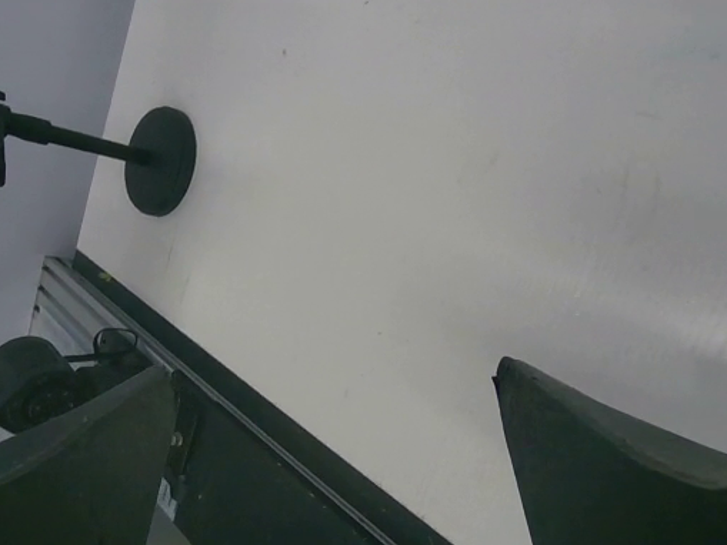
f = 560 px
### If you measured from the camera, how much farther would the surface at (447, 428) be than the surface at (684, 37)?
A) 24cm
B) 50cm
C) 6cm
D) 12cm
C) 6cm

### Which one is less deep in the scene, the surface at (142, 67) or the surface at (372, 468)?
A) the surface at (372, 468)
B) the surface at (142, 67)
A) the surface at (372, 468)

### What is the distance between the camera and the surface at (412, 69)?
A) 56cm
B) 39cm
B) 39cm

### For this image, determine the depth of the surface at (464, 303).
A) 73cm
B) 155cm
C) 35cm
C) 35cm

### Tell me how far into the scene the surface at (307, 491) sits, measured from the camera.
A) 41cm
B) 69cm
A) 41cm

### Estimate the real-world distance between the surface at (307, 491) and the surface at (412, 69).
A) 31cm
B) 17cm
C) 59cm
A) 31cm

